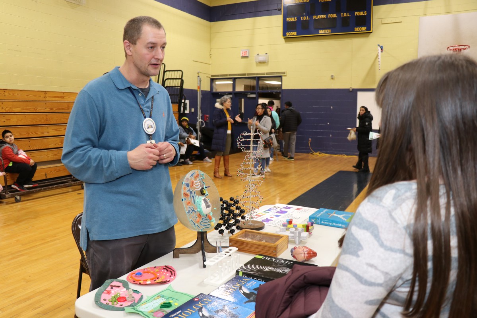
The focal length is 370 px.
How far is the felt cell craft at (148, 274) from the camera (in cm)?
148.2
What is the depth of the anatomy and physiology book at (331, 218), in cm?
224.6
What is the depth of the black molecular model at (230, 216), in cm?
204.7
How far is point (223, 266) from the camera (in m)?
1.522
